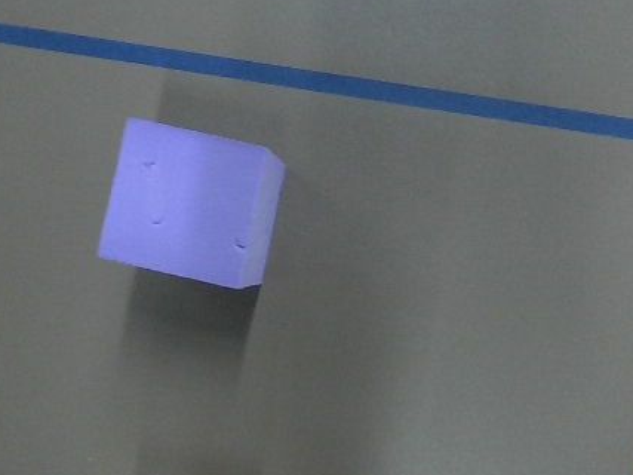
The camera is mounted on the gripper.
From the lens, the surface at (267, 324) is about 361 millimetres away.
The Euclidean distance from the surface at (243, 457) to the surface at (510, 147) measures 213 millimetres.
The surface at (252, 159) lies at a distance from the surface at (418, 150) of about 106 millimetres.
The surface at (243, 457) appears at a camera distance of 357 millimetres.
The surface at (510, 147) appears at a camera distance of 356 millimetres.
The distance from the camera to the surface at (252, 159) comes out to 294 millimetres.
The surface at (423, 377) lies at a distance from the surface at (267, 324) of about 85 millimetres.
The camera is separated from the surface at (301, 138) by 369 millimetres.
